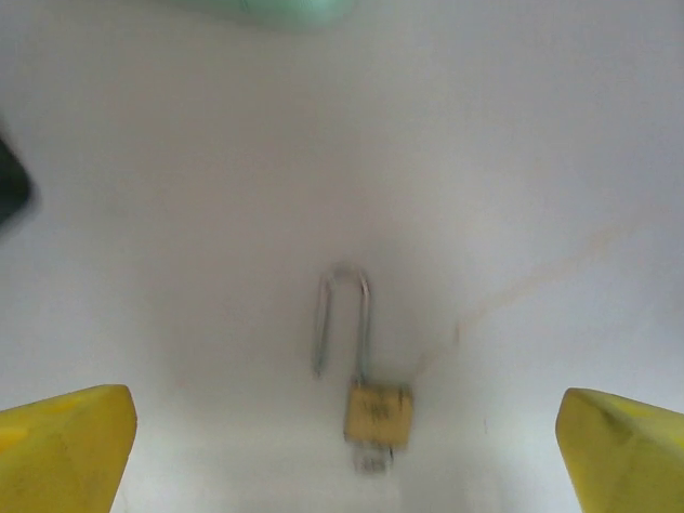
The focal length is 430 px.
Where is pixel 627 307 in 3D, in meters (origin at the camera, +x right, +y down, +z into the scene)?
(0.135, 0.024, 0.199)

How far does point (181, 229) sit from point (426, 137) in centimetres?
13.2

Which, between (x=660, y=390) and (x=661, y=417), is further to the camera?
(x=660, y=390)

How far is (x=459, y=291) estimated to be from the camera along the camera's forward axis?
20.5 cm

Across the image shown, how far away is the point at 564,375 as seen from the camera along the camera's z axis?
7.91 inches

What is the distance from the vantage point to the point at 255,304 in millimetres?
214

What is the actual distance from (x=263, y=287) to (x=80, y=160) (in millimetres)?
118

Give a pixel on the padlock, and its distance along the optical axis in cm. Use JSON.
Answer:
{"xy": [378, 413], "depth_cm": 19.4}

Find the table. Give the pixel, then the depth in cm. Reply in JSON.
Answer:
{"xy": [159, 213], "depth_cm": 21.8}

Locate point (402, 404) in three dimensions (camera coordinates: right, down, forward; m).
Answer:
(0.028, 0.068, 0.195)

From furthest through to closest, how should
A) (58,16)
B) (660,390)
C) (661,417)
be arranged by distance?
(58,16) > (660,390) > (661,417)

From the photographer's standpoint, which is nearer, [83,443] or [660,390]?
[83,443]

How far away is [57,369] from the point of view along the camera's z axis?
0.22 meters

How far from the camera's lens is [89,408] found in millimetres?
79

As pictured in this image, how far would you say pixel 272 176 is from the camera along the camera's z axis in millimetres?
213

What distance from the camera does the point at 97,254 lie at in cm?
22.0

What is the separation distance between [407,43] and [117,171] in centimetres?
16.1

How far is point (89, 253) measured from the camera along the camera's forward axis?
0.22 metres

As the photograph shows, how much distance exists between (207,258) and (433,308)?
11.6 cm
